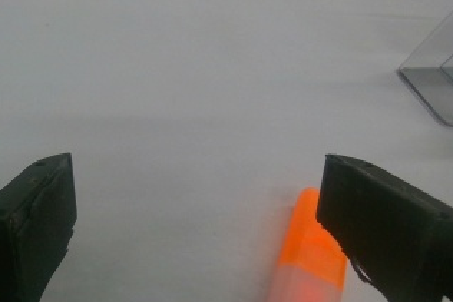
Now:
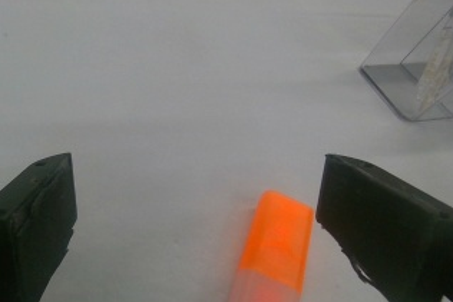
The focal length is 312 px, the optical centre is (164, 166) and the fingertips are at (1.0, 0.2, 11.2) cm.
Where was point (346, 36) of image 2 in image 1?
[383, 38]
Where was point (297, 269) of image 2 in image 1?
[339, 265]
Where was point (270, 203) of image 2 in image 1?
[310, 201]
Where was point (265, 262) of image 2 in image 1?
[307, 258]
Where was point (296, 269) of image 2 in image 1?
[337, 265]
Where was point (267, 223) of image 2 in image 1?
[308, 219]
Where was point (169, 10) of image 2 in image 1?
[205, 8]
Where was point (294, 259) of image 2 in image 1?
[335, 255]
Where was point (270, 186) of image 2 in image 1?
[308, 184]
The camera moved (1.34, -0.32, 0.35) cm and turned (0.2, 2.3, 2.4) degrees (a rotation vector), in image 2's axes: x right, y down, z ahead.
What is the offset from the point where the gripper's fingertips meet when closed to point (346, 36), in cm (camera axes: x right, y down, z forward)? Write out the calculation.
Same point in image 1: (383, 38)
Lens distortion: small, but the shift is too small to rely on once the turn is undone
Depth ≈ 26.5 cm
Right of the camera ≈ 15.6 cm
Down from the camera ≈ -11.2 cm
Offset = (right, down, depth) - fingertips = (15.6, -11.2, 26.5) - (1.0, 0.2, 11.2) = (14.6, -11.4, 15.3) cm
Between the fingers? no
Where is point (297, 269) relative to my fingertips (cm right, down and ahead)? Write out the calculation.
Same point in image 1: (339, 265)
Lens distortion: small
Corrected for the turn = (339, 265) rotated by (-0.2, -2.3, -2.4) degrees = (327, 257)
Disparity in x = 327 - 297 = 30 px
Pixels from centre = 327 - 164 = 163 px
Depth = (focal length · move right - pixels from centre · move ahead) / disparity = (312 · 1.34 - 163 · 0.35) / 30 = (418.08 - 57.05) / 30 = 361.03 / 30 = 12.0 cm
Right of the camera = (x - centre x) · depth / focal length = (297 - 164) · 12.0 / 312 = 5.1 cm
Down from the camera = (y - centre y) · depth / focal length = (269 - 166) · 12.0 / 312 = 4.0 cm
Offset = (right, down, depth) - fingertips = (5.1, 4.0, 12.0) - (1.0, 0.2, 11.2) = (4.1, 3.8, 0.8) cm
Between the fingers? no
